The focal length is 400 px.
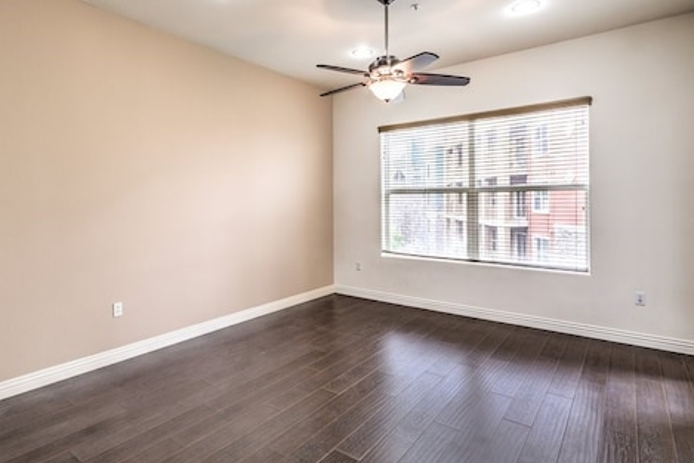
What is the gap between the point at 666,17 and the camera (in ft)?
11.4

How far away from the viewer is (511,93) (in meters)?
4.23

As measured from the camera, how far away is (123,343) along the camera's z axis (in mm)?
3345

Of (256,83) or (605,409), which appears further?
(256,83)

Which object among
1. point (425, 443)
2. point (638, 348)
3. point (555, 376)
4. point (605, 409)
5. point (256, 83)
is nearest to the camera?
point (425, 443)

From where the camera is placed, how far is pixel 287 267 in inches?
196

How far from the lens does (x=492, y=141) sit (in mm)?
4420

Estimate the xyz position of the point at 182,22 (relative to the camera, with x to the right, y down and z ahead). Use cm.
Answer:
(-143, -181, 334)

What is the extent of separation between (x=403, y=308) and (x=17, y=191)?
13.0 feet

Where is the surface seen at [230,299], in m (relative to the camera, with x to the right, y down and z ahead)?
(-1.26, 0.73, 4.26)

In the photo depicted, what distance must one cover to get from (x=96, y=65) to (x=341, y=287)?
12.7 ft

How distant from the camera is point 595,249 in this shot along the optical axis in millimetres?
3892

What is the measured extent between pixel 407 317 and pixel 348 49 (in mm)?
2957

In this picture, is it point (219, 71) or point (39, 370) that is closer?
point (39, 370)

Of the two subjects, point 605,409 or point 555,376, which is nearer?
point 605,409

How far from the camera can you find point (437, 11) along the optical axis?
3.25 metres

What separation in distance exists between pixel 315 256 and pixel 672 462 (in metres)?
3.96

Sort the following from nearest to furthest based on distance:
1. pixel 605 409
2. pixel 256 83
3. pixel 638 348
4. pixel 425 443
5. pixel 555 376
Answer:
1. pixel 425 443
2. pixel 605 409
3. pixel 555 376
4. pixel 638 348
5. pixel 256 83

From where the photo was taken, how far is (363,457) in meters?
2.10

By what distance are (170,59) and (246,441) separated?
10.7 feet

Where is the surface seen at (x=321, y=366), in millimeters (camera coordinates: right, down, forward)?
(-212, 1076, 3243)

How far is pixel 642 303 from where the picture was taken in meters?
3.71

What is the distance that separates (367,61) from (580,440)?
3860 mm
